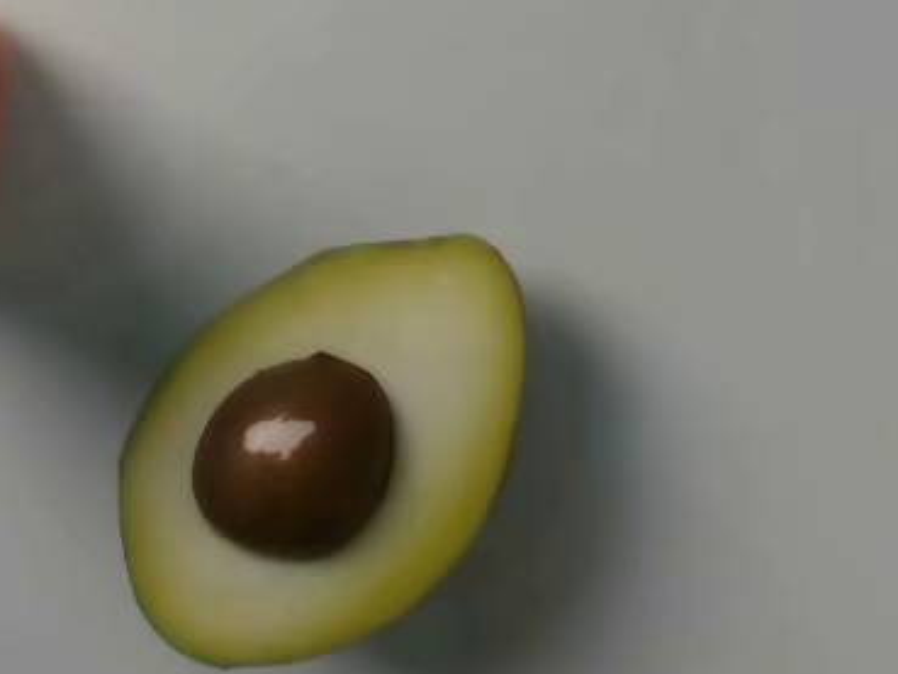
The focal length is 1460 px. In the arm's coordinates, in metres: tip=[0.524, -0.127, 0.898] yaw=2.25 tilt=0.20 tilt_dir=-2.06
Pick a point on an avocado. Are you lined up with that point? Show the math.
Avocado: pixel (317, 458)
Spot straight below the gripper: (575, 206)
Gap right in the picture ≈ -0.045 m
Gap up in the picture ≈ -0.036 m
Picture right, in the arm's axes = (cos(yaw), sin(yaw)) = (cos(2.25), sin(2.25)) = (-0.628, 0.778)
Picture up, in the arm's axes = (-sin(yaw), cos(yaw)) = (-0.778, -0.628)
Move = gap right * picture right + gap up * picture up = -0.045 * (-0.628, 0.778) + (-0.036) * (-0.778, -0.628) = (0.056, -0.012) m
New position = tip + move = (0.524, -0.127) + (0.056, -0.012) = (0.580, -0.139) m
Distance to move = sqrt(0.056^2 + (-0.012)^2) = 0.057 m
Lined up (within 0.02 m)? 0.057 >= 0.02, so no
